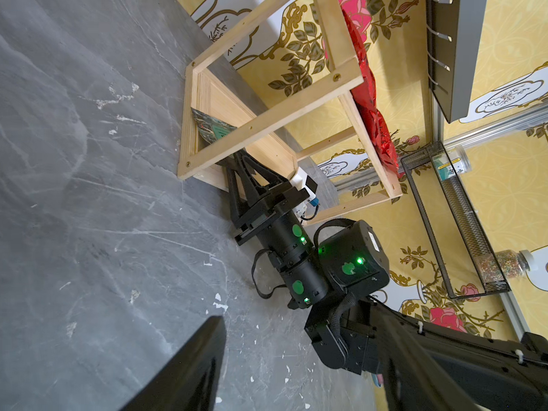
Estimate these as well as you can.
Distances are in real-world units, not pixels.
Give me the direct distance from the spot at (414,90) to the spot at (425,65). 2.8 inches
Is the spot at (255,330) located more distant from the camera compared to the spot at (414,90)? Yes or no? no
Guess how far the spot at (325,375) is from the lens. 17.5 inches
